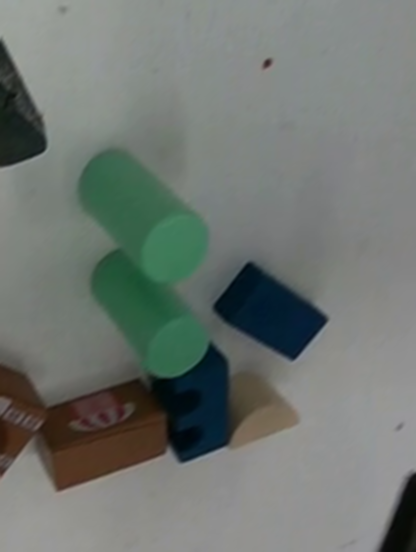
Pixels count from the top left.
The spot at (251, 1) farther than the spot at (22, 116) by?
21.2 cm
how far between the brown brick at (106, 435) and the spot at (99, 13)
18.2 cm
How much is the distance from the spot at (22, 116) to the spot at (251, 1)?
23.1 cm
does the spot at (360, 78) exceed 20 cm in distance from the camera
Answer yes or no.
Yes
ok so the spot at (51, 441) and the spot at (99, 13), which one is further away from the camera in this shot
The spot at (51, 441)
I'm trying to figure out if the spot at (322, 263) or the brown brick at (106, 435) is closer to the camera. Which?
The brown brick at (106, 435)
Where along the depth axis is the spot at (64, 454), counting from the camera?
37.2 cm
